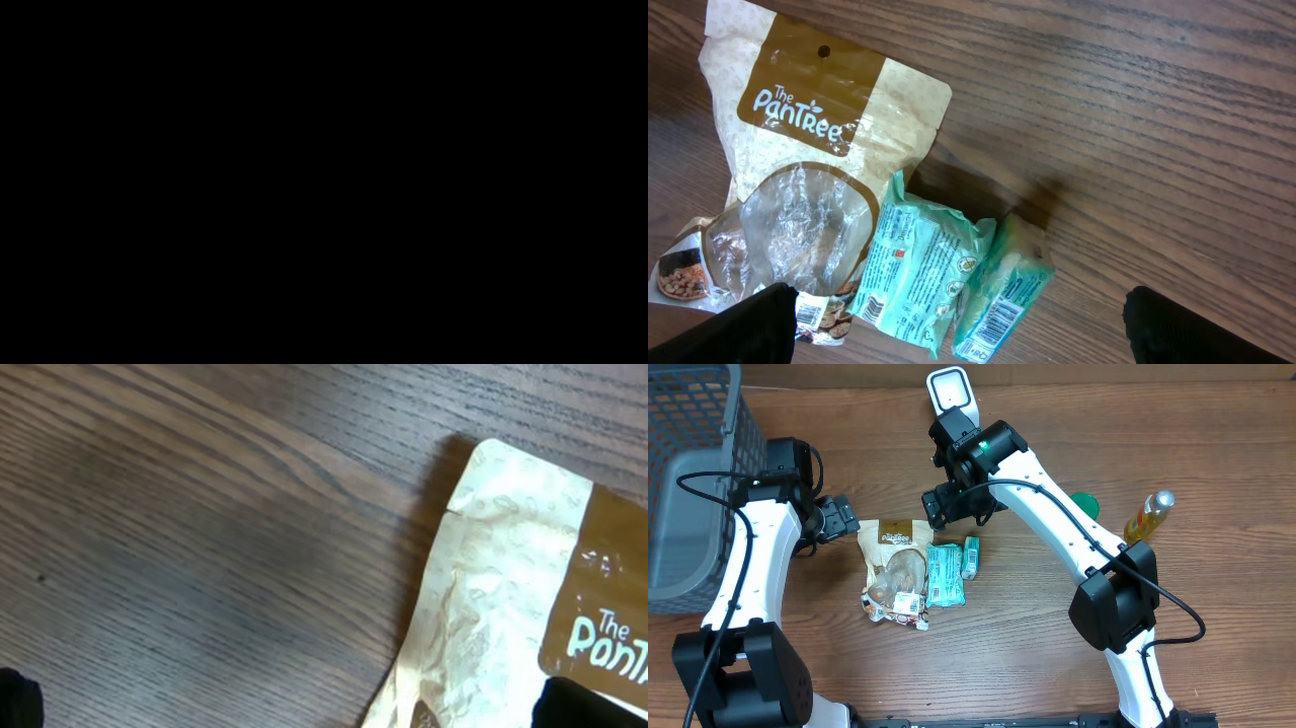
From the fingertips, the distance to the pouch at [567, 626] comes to 12.3 cm.
